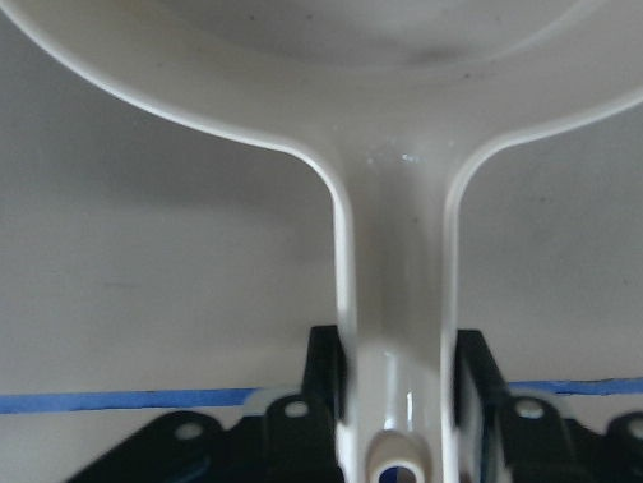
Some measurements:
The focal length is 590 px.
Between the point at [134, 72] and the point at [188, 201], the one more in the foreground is the point at [134, 72].
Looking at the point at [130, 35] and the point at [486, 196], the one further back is the point at [486, 196].
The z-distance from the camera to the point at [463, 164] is 14.5 centimeters.
